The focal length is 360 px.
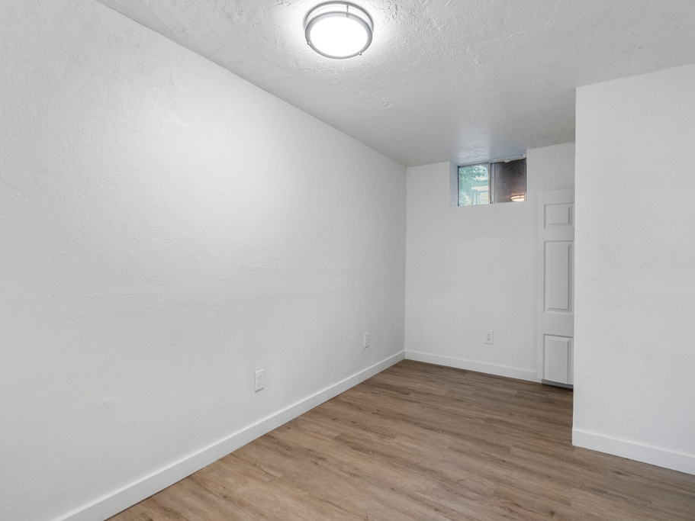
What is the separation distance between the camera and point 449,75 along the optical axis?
2138 mm

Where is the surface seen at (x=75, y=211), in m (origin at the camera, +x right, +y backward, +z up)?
(-1.15, -1.58, 0.21)

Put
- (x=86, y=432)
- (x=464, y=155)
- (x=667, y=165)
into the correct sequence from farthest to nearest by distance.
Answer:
(x=464, y=155) > (x=667, y=165) > (x=86, y=432)

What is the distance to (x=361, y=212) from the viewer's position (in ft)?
11.3

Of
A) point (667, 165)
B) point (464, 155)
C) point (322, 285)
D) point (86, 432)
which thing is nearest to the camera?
point (86, 432)

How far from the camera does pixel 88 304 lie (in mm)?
1612

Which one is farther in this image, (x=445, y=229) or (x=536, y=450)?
(x=445, y=229)

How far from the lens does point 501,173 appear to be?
12.5ft

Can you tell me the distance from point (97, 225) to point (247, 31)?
1157 mm

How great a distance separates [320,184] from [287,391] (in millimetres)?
1602

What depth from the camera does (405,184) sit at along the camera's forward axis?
4.19 m

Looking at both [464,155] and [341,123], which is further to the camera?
[464,155]

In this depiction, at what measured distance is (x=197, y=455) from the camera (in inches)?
80.0

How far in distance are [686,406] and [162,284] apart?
290 cm

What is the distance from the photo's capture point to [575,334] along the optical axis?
89.4 inches

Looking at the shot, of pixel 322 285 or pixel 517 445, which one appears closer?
pixel 517 445

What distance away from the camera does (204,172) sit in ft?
6.83

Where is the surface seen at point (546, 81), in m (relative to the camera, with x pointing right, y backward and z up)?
(1.22, -2.18, 1.10)

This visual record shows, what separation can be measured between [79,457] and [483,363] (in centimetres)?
335

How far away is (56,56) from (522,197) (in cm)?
367

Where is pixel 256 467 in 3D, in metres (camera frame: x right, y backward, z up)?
(-0.51, -2.05, -1.16)

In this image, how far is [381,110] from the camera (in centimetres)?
267

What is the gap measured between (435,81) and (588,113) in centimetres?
98
